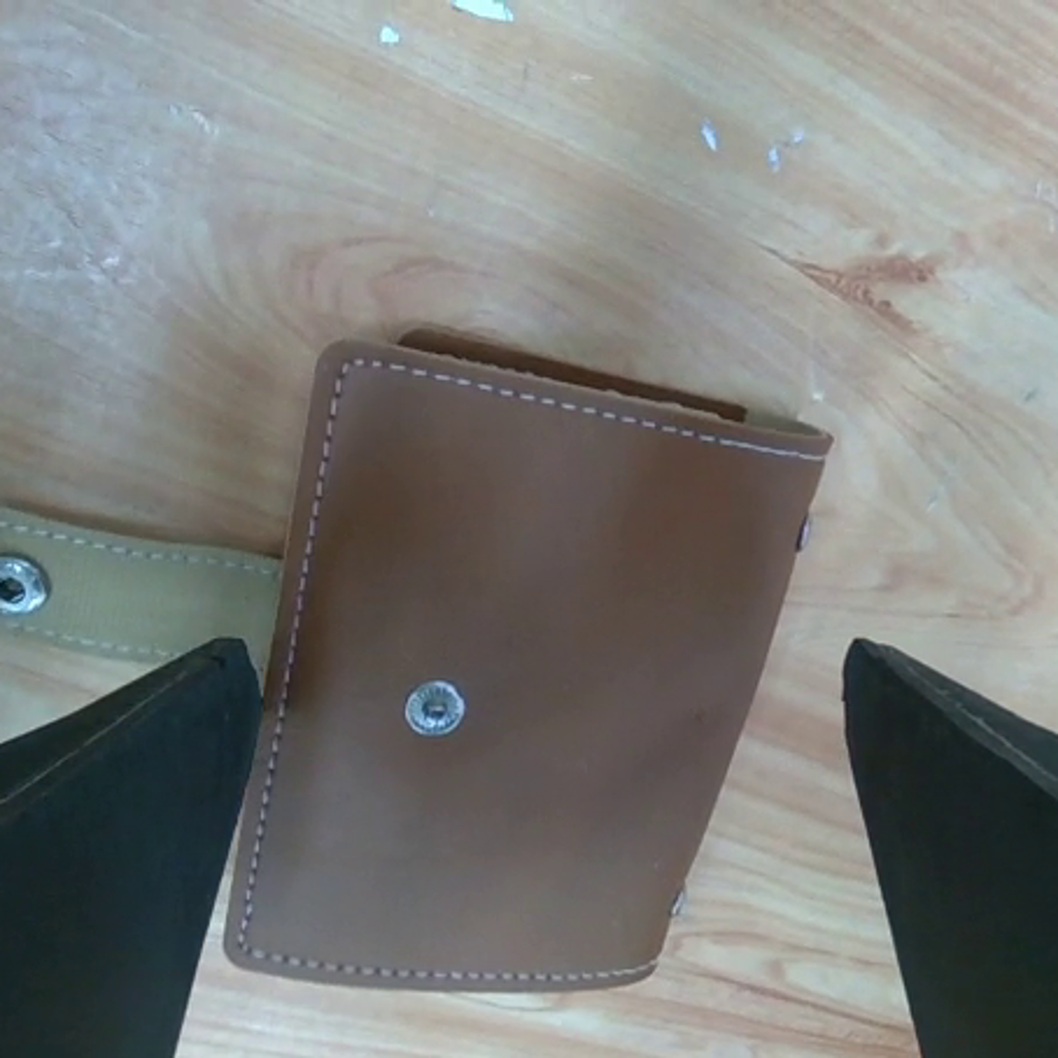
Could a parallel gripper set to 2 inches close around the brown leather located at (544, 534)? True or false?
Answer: False.
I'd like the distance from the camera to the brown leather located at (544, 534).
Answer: 5.7 inches.
